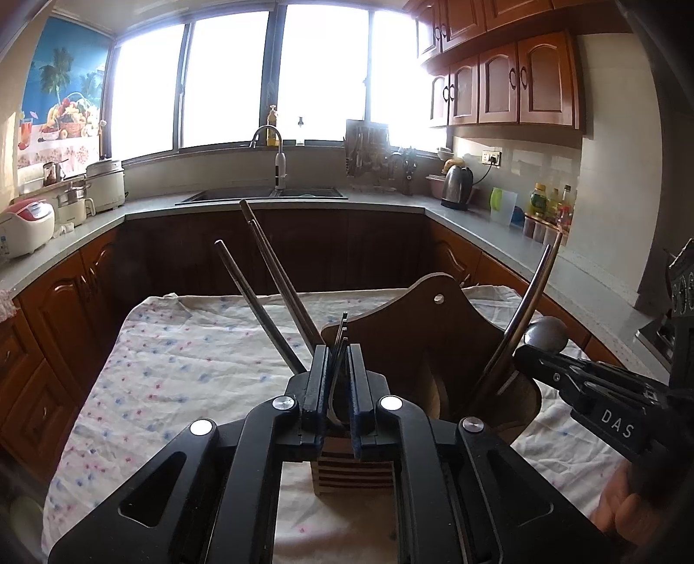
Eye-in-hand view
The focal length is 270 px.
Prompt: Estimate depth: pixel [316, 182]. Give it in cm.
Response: It's roughly 155.0 centimetres from the lens.

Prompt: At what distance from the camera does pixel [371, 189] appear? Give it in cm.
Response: 147.3 centimetres.

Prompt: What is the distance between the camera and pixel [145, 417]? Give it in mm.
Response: It's roughly 219 millimetres from the lens.

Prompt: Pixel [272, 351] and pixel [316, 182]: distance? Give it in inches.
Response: Approximately 55.0 inches.

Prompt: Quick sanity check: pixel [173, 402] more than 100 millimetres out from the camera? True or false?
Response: True

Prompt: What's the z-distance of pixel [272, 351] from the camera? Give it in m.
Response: Roughly 0.347 metres from the viewpoint.

